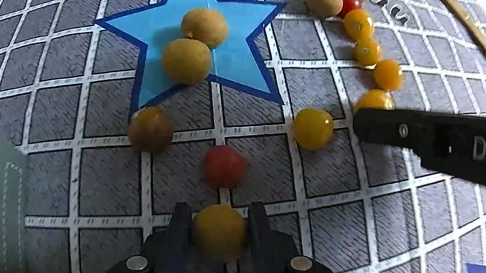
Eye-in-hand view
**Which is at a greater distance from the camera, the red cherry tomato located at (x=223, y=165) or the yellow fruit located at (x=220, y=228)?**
the red cherry tomato

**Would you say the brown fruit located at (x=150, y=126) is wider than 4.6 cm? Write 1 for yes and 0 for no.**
0

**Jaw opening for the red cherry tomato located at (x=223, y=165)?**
2.0 cm

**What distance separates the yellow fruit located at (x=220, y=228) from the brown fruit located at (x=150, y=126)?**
5.7 cm

